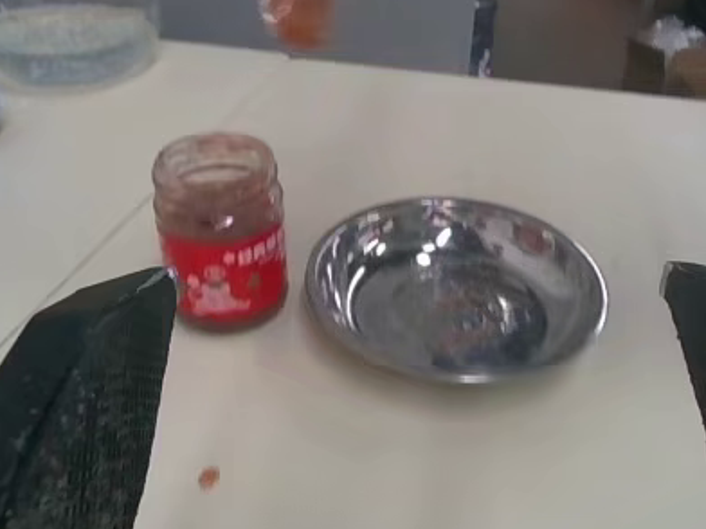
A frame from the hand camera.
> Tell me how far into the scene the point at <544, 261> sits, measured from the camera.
365 mm.
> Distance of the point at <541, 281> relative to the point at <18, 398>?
320 mm.
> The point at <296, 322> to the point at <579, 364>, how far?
133 mm.
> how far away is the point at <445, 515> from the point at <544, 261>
151 mm.
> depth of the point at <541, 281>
360 mm.
